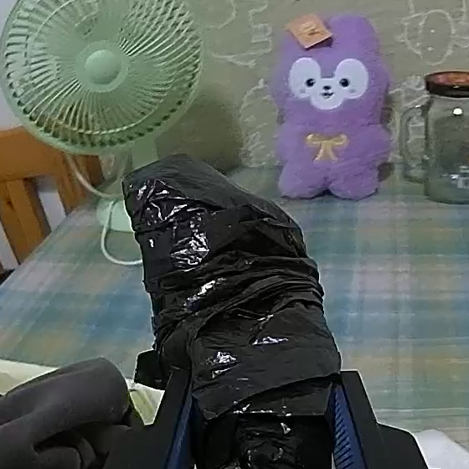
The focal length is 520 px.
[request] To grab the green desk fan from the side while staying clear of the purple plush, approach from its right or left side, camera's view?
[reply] Left
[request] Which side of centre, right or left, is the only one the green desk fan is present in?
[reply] Left
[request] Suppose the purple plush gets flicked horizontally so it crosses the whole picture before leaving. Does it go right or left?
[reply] Left
